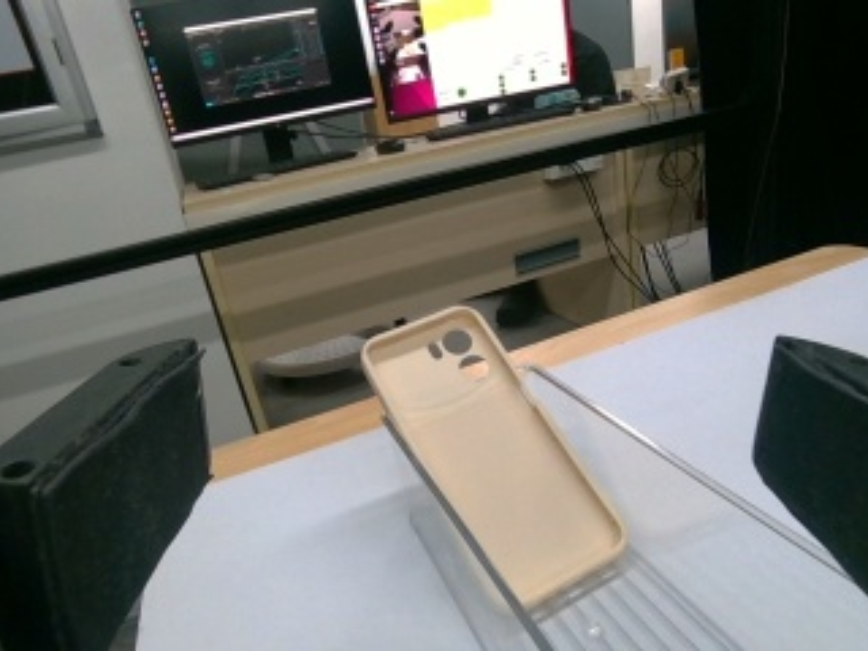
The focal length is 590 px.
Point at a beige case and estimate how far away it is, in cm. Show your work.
Pixel: (484, 440)
Edges: (406, 325), (578, 578)
Size in pixels = √((578 - 406)² + (578 - 325)²) = 306 px
Real size ≈ 16.9 cm
Distance = focal length × real size / size in pixels = 590 × 16.9 / 306 = 32.6 cm
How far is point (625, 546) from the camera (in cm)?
29.2
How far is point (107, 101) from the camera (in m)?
1.208
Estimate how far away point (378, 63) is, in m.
1.759
